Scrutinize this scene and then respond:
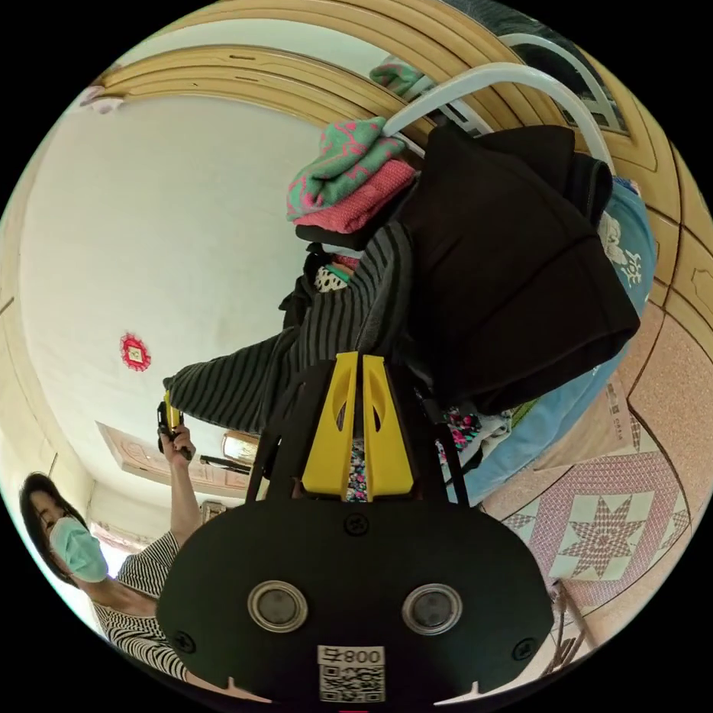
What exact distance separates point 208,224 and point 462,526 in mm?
999

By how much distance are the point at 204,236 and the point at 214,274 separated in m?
0.16

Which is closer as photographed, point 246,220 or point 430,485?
point 430,485

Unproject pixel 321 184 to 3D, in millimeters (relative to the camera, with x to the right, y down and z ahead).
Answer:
(-69, -340, 340)

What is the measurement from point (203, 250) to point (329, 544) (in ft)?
3.22

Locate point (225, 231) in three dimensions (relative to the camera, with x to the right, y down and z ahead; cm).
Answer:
(-51.0, -48.5, 65.7)

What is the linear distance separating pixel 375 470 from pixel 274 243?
0.91 m

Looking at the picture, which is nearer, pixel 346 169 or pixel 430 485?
pixel 430 485

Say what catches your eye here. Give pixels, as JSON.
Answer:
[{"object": "masked person", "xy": [72, 544]}, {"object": "white rail", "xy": [477, 79]}, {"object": "striped pants", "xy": [309, 345]}, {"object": "black garment", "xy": [515, 269]}]

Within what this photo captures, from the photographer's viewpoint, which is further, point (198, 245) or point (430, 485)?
point (198, 245)

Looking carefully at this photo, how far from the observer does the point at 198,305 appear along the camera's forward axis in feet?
2.49

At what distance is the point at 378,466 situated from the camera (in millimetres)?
64

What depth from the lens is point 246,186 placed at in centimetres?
59.2

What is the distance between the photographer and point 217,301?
0.78 meters

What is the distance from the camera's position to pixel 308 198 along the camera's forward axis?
0.34 metres

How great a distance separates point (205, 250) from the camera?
66.2cm

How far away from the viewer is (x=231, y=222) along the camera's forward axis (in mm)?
648

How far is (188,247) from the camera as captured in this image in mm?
627
